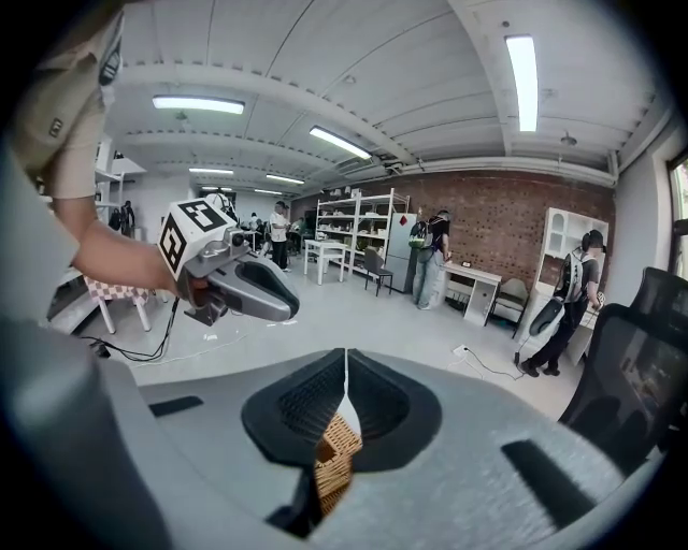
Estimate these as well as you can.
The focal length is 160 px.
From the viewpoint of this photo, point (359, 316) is 2.14 metres away.
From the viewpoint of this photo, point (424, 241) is 2.29 metres away.
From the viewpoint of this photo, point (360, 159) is 3.32 metres away.
